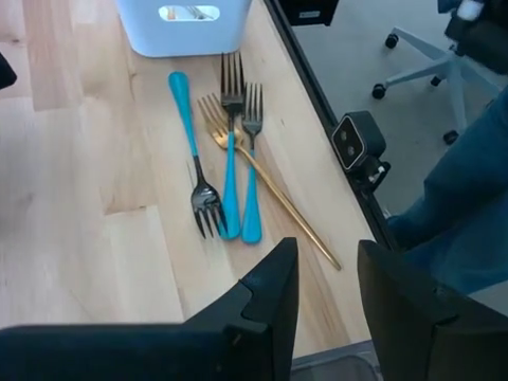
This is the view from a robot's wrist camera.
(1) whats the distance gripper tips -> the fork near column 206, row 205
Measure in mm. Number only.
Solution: 225
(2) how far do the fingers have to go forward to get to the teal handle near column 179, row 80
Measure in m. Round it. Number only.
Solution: 0.29
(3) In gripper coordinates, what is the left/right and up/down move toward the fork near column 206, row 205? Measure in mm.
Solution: left: 94 and down: 62
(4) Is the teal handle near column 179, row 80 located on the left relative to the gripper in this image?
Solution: Yes
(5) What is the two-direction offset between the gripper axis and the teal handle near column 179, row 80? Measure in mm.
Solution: left: 139 and up: 45
